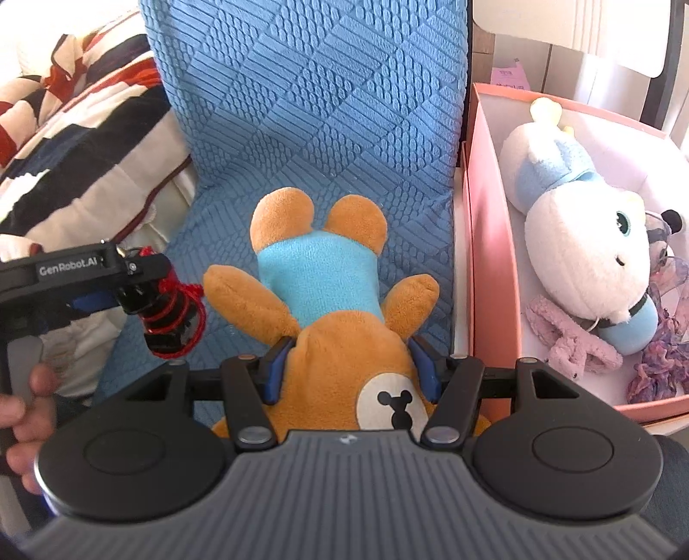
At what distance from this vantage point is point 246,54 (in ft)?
0.88

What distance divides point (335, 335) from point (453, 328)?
0.19 meters

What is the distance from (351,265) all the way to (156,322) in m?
0.17

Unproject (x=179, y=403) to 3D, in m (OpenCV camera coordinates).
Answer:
(-0.041, 0.031, 0.066)

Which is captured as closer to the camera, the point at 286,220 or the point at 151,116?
the point at 286,220

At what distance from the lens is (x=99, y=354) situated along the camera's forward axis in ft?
0.95

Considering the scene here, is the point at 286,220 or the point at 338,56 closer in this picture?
the point at 286,220

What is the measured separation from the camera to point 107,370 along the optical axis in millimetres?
291

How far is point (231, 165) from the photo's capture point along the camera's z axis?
0.40 meters

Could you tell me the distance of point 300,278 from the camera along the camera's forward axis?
14.5 cm

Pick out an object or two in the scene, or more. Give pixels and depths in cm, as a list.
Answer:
- striped blanket (86, 141): 27.5 cm
- brown teddy bear (326, 301): 13.7 cm
- blue quilted cover (326, 111): 31.5 cm
- pink box (491, 267): 21.0 cm

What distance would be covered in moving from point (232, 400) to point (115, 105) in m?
0.46

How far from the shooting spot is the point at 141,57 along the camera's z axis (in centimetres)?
42.8

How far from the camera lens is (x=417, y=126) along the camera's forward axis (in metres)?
0.30

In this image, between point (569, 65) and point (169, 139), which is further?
point (569, 65)

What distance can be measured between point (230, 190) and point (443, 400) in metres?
0.41

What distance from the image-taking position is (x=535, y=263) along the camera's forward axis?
23.5 cm

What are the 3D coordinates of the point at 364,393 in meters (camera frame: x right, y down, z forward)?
(0.006, 0.040, 0.103)
